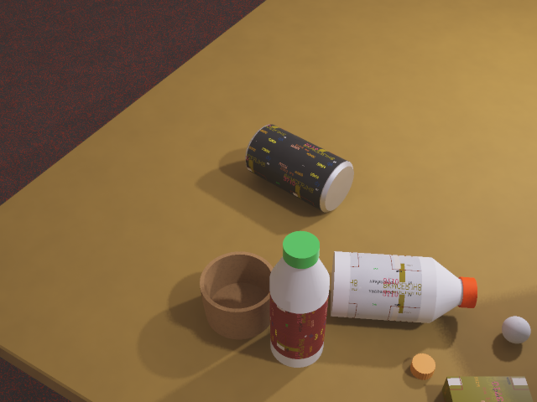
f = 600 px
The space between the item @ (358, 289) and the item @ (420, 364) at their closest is 3.1 cm.
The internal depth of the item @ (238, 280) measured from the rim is 4.4 cm.
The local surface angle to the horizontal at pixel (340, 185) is 90 degrees.
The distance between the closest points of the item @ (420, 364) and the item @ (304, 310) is 8.4 cm.
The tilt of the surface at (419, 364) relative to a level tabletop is 0 degrees.
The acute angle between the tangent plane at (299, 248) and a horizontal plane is 0 degrees.
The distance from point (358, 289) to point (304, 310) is 8.2 cm.
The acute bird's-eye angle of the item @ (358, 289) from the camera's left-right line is 5 degrees.
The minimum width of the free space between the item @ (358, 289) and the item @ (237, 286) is 5.5 cm.
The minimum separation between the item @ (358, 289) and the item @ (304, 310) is 1.2 cm.
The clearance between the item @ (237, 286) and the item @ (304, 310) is 0.6 cm.
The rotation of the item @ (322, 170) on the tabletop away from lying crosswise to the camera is 40 degrees.
